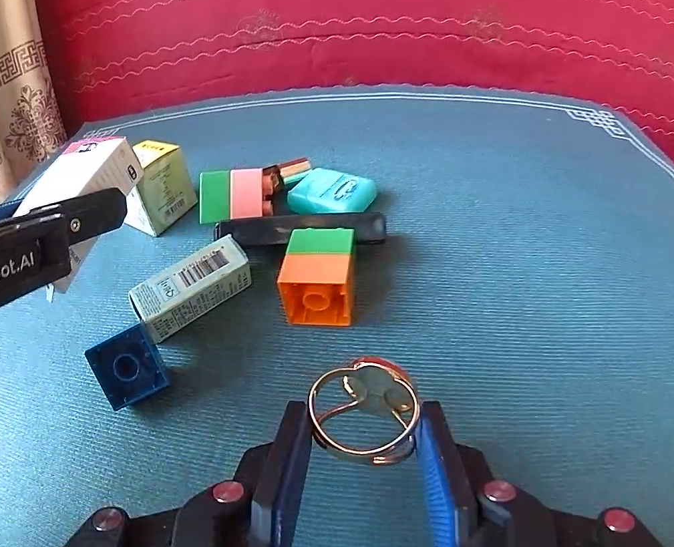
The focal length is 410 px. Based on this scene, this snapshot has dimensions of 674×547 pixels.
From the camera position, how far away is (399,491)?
0.14m

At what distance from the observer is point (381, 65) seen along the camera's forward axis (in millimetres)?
519

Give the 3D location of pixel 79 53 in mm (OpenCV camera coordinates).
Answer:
(-422, -368, 506)

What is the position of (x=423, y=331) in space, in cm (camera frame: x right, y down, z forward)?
(4.2, 2.8, 19.3)

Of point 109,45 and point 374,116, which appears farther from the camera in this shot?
point 109,45

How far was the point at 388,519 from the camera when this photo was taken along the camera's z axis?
129 mm

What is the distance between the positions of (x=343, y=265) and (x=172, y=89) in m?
0.52

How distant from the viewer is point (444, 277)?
21.8 cm

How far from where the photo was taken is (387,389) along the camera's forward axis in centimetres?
12.3

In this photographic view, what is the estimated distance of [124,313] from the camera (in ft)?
0.72

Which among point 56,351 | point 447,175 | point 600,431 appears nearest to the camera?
point 600,431

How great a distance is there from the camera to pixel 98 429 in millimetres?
165

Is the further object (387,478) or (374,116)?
(374,116)

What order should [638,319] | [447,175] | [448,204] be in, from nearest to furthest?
1. [638,319]
2. [448,204]
3. [447,175]

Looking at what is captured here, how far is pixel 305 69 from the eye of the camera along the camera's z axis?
1.736ft

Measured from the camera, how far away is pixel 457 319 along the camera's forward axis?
0.20 metres

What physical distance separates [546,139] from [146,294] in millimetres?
366

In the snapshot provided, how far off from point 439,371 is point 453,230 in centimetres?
10.6

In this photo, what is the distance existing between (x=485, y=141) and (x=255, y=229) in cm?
23.4

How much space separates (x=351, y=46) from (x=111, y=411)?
523 mm

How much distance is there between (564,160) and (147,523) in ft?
1.24

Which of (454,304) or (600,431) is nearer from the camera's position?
(600,431)

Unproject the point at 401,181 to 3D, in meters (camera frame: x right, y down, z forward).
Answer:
(0.047, -0.068, 0.296)
